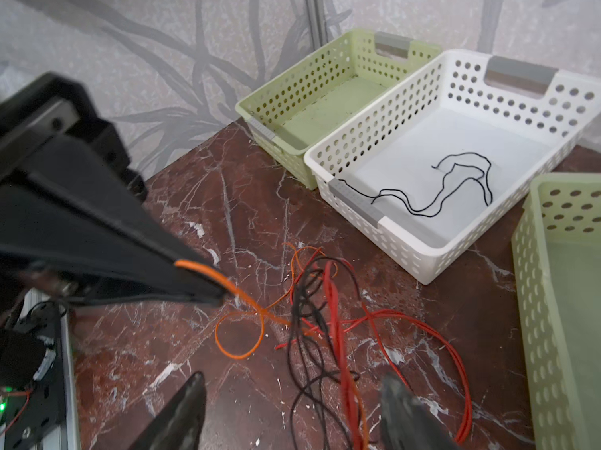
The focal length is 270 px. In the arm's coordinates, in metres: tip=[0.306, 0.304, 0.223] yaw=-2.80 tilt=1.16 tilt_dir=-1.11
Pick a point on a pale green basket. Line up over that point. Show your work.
Pale green basket: pixel (598, 259)
Spot straight below the gripper: (344, 432)
Error right in the picture ≈ 0.275 m
Error up in the picture ≈ 0.129 m
Picture right, in the arm's axes = (cos(yaw), sin(yaw)) = (cos(-2.80), sin(-2.80)) = (-0.942, -0.335)
Picture up, in the arm's axes = (-sin(yaw), cos(yaw)) = (0.335, -0.942)
Move = error right × picture right + error up × picture up = 0.275 × (-0.942, -0.335) + 0.129 × (0.335, -0.942) = (-0.216, -0.214) m
Target = tip + move = (0.306, 0.304) + (-0.216, -0.214) = (0.090, 0.090) m
Length of the move = √((-0.216)² + (-0.214)²) = 0.304 m
Lined up before the move (within 0.02 m)? 0.304 ≥ 0.02, so no
